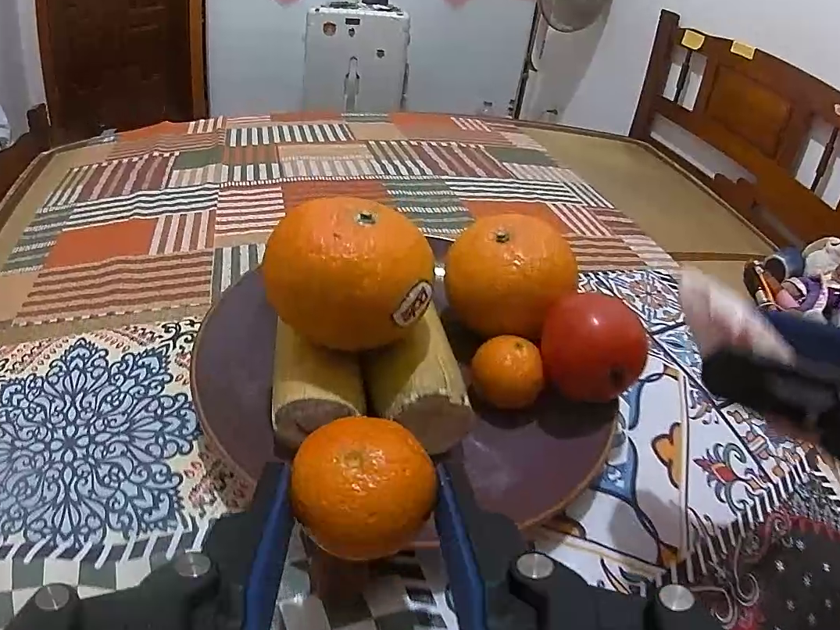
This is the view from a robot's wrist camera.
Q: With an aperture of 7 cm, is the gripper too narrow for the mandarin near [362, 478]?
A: nope
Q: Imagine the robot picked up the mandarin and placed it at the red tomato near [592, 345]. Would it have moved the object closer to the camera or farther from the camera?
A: farther
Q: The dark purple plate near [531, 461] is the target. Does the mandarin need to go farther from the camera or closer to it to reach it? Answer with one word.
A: farther
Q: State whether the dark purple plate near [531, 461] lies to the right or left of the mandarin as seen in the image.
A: right
